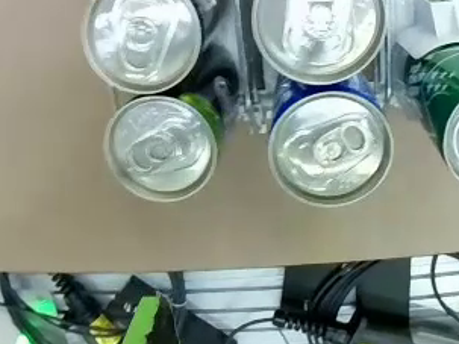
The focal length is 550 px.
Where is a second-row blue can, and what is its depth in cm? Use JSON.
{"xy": [332, 143], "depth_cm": 22.5}
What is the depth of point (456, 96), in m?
0.221
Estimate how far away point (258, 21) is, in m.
0.207
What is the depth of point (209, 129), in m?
0.241
